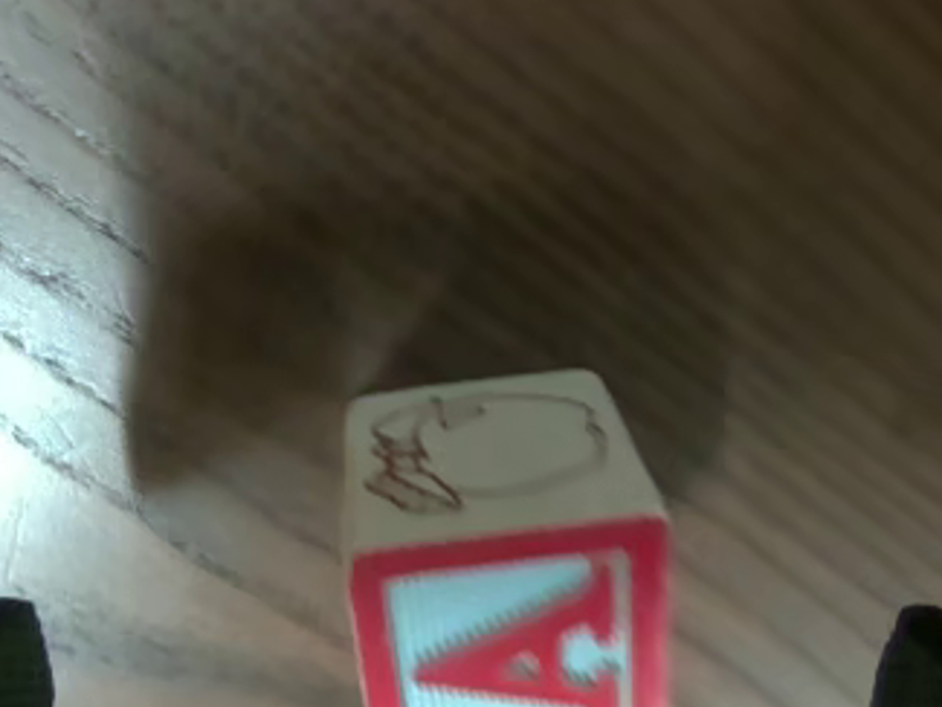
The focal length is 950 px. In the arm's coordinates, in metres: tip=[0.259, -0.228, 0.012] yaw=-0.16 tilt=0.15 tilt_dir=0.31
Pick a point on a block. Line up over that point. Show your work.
Block: pixel (499, 496)
Spot straight below the gripper: (443, 655)
Error right in the image: about 0.005 m
Error up in the image: about 0.018 m
Image right, in the arm's axes = (cos(yaw), sin(yaw)) = (cos(-0.16), sin(-0.16)) = (0.987, -0.159)
Image up, in the arm's axes = (-sin(yaw), cos(yaw)) = (0.159, 0.987)
Move = error right * image right + error up * image up = 0.005 * (0.987, -0.159) + 0.018 * (0.159, 0.987) = (0.008, 0.017) m
Target = tip + move = (0.259, -0.228) + (0.008, 0.017) = (0.267, -0.211) m
Distance to move = sqrt(0.008^2 + 0.017^2) = 0.019 m
Lined up already (within 0.02 m)? 0.019 < 0.02, so yes
